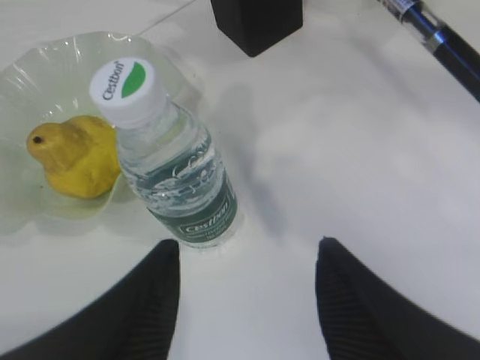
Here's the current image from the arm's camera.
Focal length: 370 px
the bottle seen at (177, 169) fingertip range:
10.0cm.
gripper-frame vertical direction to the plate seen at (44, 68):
Up.
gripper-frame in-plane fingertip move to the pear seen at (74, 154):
Left: 13.9cm and down: 2.6cm.
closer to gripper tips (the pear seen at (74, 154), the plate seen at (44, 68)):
The pear.
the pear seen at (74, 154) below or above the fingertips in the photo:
Above.
